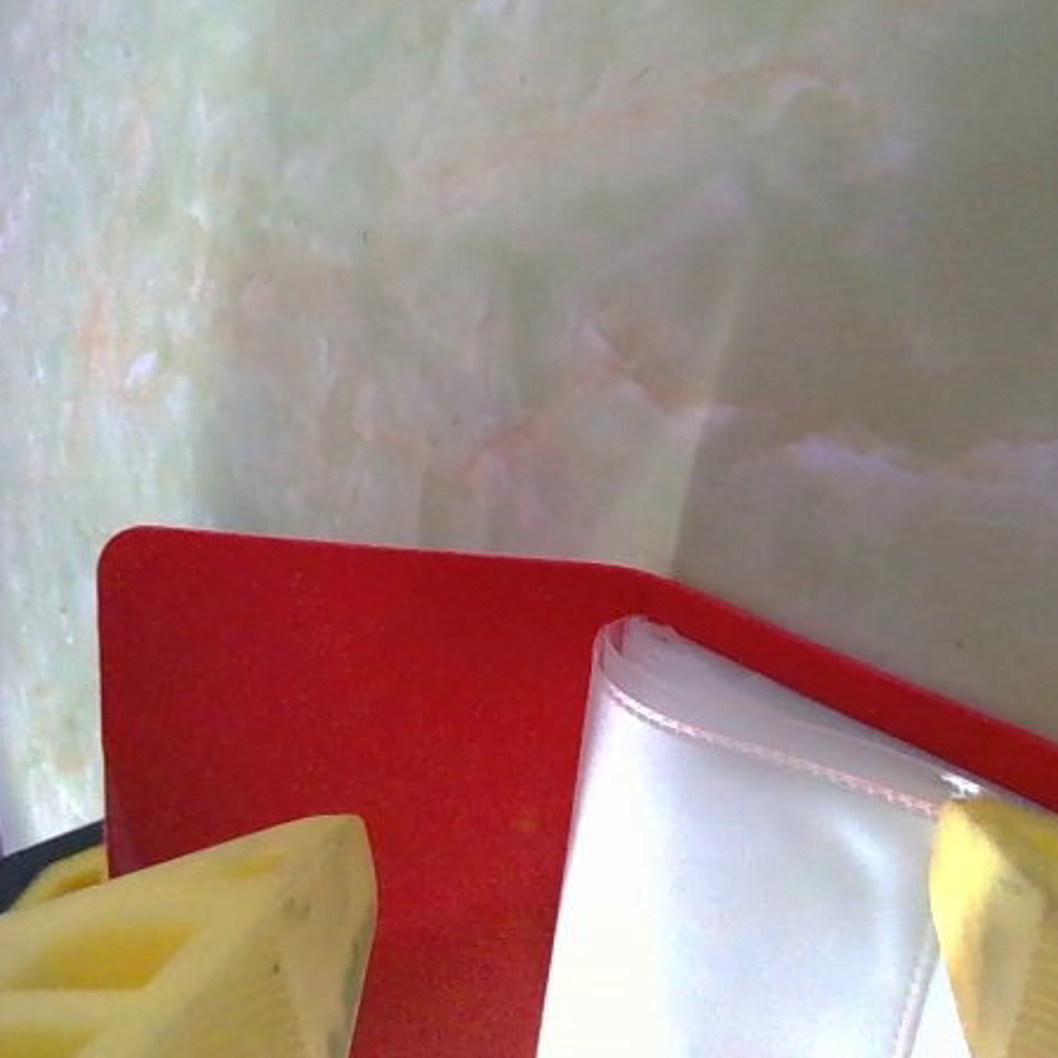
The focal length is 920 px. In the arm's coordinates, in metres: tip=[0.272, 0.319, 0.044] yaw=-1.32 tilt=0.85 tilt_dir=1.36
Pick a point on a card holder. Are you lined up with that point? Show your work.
Card holder: at (741, 917)
Where the gripper would land if lowered vertically: (768, 796)
Offset right in the picture ≈ -0.005 m
Offset up in the picture ≈ -0.017 m
Picture right, in the arm's axes = (cos(yaw), sin(yaw)) = (cos(-1.32), sin(-1.32)) = (0.248, -0.969)
Picture up, in the arm's axes = (-sin(yaw), cos(yaw)) = (0.969, 0.248)
Move = offset right · picture right + offset up · picture up = -0.005 · (0.248, -0.969) + (-0.017) · (0.969, 0.248) = (-0.018, 0.001) m
Goal = tip + move = (0.272, 0.319) + (-0.018, 0.001) = (0.254, 0.320) m
Length of the move = √((-0.018)² + 0.001²) = 0.018 m
Lined up (within 0.02 m)? 0.018 < 0.02, so yes
